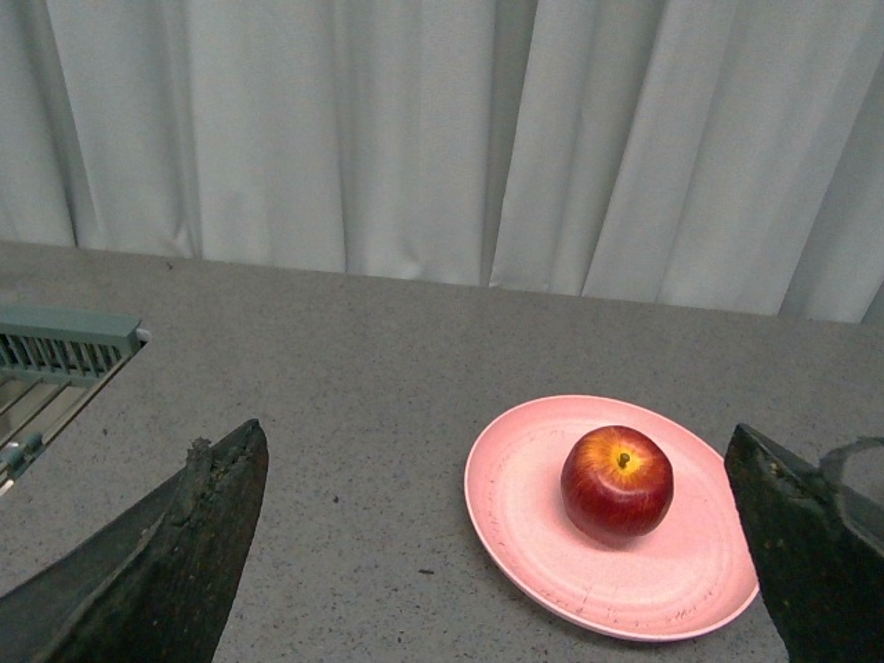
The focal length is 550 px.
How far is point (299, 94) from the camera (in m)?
0.64
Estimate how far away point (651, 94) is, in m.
0.59
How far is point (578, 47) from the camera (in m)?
0.58
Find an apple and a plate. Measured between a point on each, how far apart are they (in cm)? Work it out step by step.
Apple: at (618, 486), depth ≈ 37.8 cm
Plate: at (683, 580), depth ≈ 39.1 cm
Gap across the image ≈ 8.8 cm
Depth gap = 39.1 - 37.8 = 1.3 cm
Straight-line distance = sqrt(gap across the image^2 + depth gap^2) = sqrt(8.8^2 + 1.3^2) = 8.9 cm
